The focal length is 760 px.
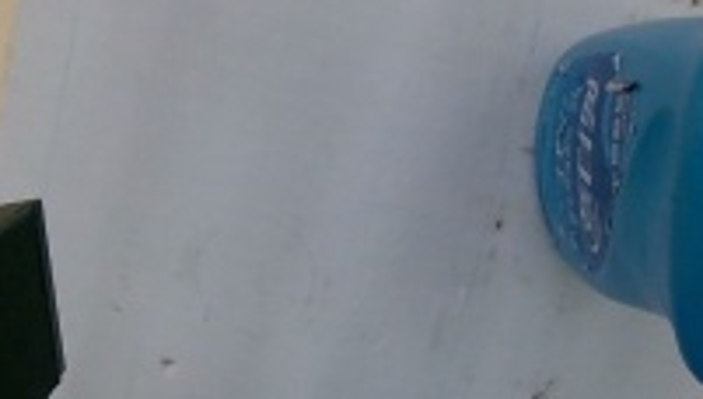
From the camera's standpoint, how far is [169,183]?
0.313m

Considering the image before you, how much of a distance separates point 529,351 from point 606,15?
0.447ft

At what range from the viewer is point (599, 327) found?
0.306 metres

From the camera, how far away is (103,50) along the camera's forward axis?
0.309 meters

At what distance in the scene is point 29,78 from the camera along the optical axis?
0.312 m

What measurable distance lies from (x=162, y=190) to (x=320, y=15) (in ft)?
0.314

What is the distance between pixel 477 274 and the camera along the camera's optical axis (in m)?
0.308

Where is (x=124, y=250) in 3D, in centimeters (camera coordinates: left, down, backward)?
(9.5, 2.1, -31.7)

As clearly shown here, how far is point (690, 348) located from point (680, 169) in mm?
38

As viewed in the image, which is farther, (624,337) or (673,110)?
(624,337)

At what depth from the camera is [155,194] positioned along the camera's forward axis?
1.029ft

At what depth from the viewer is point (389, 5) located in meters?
0.299

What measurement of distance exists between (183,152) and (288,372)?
0.333 ft

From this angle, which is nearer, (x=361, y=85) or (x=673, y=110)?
(x=673, y=110)

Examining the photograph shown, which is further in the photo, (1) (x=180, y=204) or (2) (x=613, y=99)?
(1) (x=180, y=204)

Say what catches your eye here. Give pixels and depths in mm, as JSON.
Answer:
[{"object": "bottle", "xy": [690, 194], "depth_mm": 143}]

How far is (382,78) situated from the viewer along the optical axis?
302mm

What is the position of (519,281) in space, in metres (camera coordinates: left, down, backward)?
(-0.068, 0.033, -0.307)
